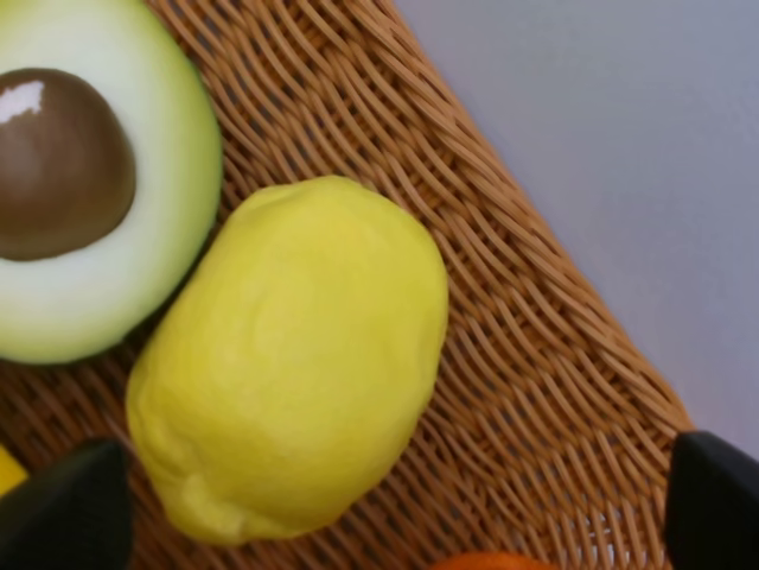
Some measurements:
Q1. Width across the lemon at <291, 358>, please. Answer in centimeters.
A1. about 5.5 centimeters

